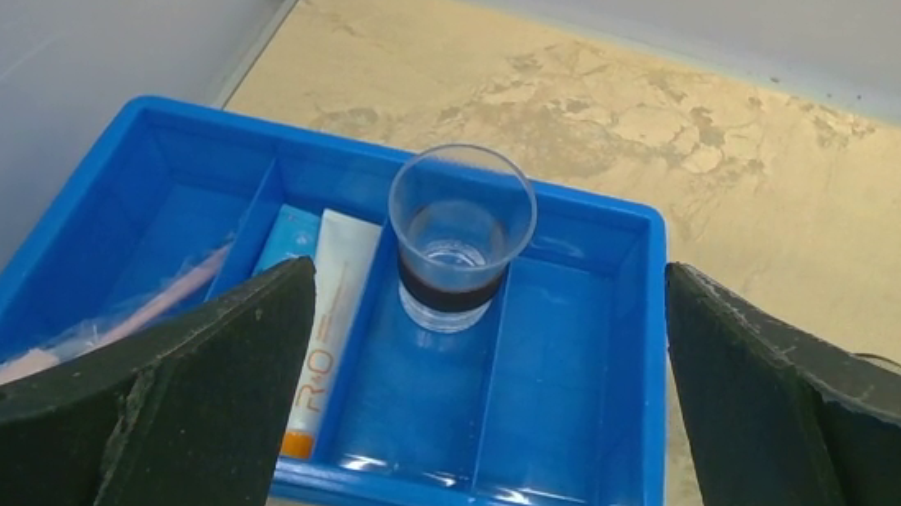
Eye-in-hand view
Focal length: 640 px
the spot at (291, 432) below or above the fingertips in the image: below
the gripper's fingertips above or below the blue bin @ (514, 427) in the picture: above
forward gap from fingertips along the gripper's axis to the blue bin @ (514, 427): 2.6 inches
